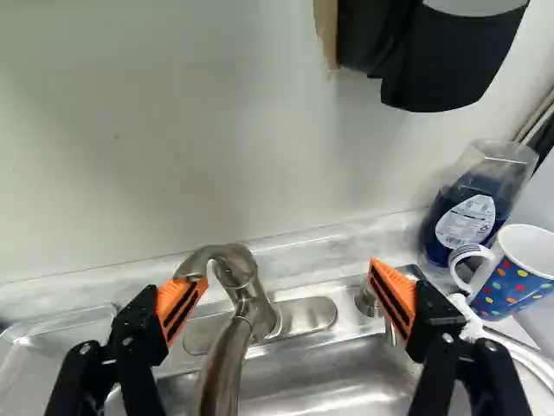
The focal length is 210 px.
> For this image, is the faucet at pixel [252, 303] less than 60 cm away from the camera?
Yes.
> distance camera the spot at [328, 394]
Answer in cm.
Around 30.4 cm.
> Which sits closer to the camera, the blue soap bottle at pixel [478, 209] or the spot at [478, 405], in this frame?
The spot at [478, 405].
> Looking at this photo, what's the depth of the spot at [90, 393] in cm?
Around 9.0 cm.
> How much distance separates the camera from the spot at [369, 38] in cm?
Around 15.7 cm.
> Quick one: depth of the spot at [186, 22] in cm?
Around 17.4 cm.
